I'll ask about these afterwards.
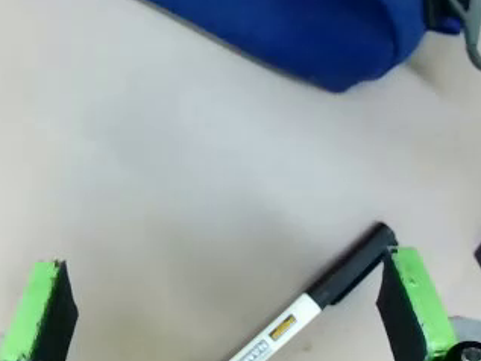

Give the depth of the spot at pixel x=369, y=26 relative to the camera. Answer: Approximately 204 mm.
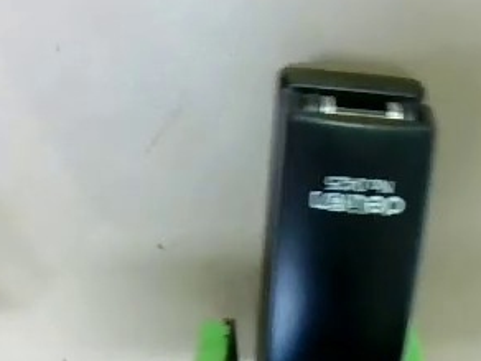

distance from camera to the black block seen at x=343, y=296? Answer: 107 mm, roughly.
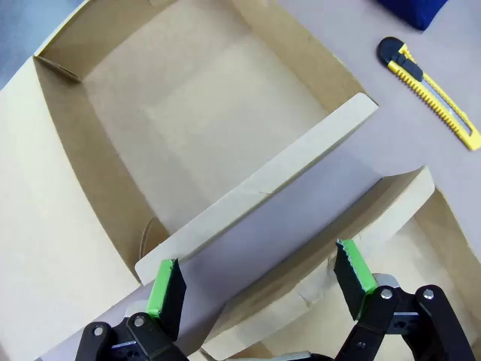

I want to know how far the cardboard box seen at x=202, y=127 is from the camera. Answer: Somewhere near 251 mm.
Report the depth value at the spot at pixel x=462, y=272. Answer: 178 mm.
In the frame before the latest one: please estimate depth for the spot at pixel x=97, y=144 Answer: Close to 143 mm.
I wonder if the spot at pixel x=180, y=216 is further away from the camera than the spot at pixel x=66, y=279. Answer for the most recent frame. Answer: yes
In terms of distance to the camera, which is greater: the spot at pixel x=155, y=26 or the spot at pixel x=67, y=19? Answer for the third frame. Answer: That would be the spot at pixel x=155, y=26.
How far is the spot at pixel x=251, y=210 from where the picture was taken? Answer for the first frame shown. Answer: Depth: 252 mm.
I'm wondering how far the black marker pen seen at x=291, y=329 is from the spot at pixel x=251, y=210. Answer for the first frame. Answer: Roughly 60 mm in a straight line.
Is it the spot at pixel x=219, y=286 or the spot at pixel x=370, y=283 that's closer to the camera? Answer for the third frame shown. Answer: It's the spot at pixel x=370, y=283.
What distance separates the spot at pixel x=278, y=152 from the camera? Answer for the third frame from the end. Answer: About 255 mm.
